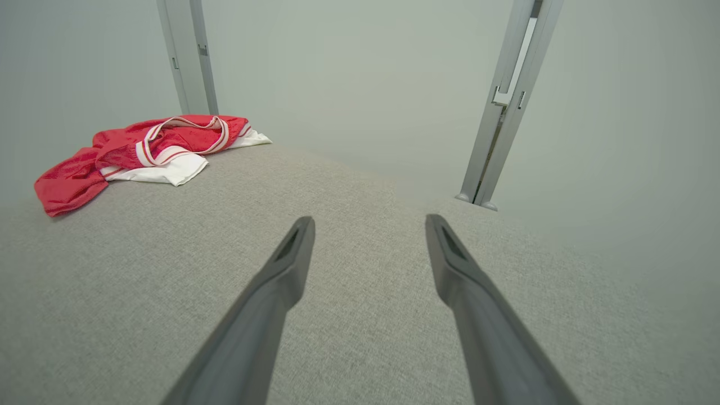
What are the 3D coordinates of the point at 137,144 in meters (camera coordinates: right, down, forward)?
(-0.337, -0.085, 0.413)

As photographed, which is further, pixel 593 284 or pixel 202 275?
pixel 593 284

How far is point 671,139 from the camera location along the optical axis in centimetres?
47.2

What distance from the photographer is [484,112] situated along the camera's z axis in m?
0.618

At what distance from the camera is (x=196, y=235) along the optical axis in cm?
29.9

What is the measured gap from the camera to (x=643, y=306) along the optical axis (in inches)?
10.13

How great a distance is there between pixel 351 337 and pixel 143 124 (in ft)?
1.614

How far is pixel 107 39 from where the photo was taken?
0.778 metres

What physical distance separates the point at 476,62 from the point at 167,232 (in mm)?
634

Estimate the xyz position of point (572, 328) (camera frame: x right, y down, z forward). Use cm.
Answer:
(17.9, 10.7, 22.8)

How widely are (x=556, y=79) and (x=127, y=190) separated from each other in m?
0.751

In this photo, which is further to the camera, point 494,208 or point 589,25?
point 494,208

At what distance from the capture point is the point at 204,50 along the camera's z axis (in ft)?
3.288

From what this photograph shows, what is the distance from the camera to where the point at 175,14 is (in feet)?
2.948

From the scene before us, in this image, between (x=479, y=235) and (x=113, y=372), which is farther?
(x=479, y=235)

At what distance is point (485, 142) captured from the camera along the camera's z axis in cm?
64.4

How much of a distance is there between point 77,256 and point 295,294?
32.4cm
